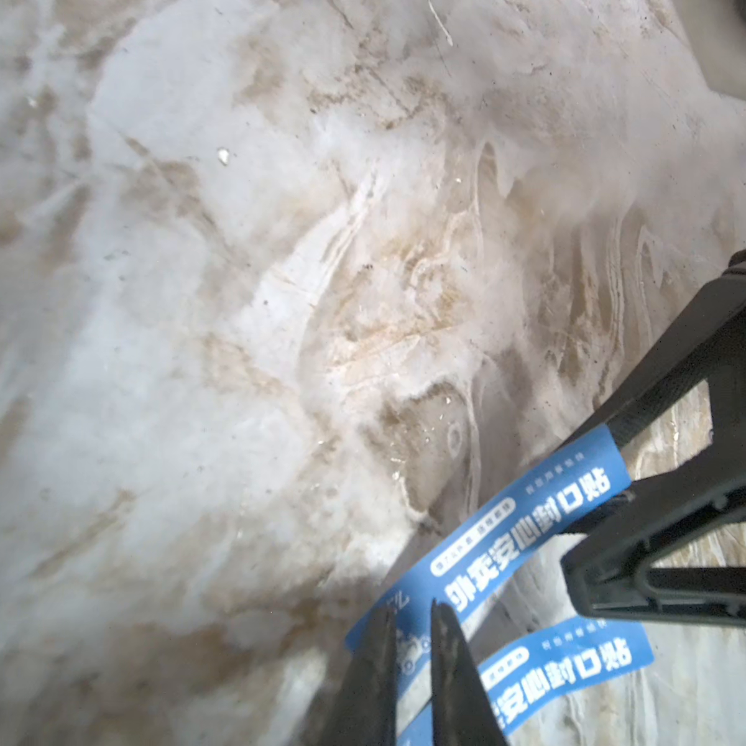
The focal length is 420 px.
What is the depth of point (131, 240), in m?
0.09
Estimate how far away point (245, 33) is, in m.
0.12
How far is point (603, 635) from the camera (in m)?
0.10
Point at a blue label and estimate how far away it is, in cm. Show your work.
Location: (565, 488)
Edges: (466, 521), (513, 572)
Size in pixels = √((513 - 466)² + (572 - 521)²) = 69 px
Actual size ≈ 1.7 cm
Distance = focal length × actual size / size in pixels = 420 × 1.7 / 69 = 10.3 cm
